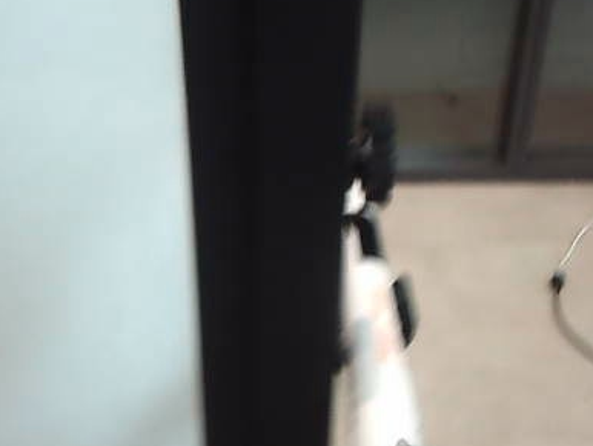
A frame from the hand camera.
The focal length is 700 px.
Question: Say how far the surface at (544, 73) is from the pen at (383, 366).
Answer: I get 1.798 metres.

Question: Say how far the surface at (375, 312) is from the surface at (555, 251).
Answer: I get 1.720 metres.

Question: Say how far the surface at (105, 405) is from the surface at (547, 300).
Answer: I get 1.558 metres.

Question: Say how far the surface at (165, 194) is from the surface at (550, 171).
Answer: I get 1.951 metres.

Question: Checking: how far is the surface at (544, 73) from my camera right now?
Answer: The surface at (544, 73) sits about 1.812 metres away.

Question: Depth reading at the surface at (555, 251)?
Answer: Looks like 1.790 metres.

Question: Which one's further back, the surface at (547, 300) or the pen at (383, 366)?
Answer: I think the surface at (547, 300).

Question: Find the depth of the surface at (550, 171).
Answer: The surface at (550, 171) sits about 1.972 metres away.

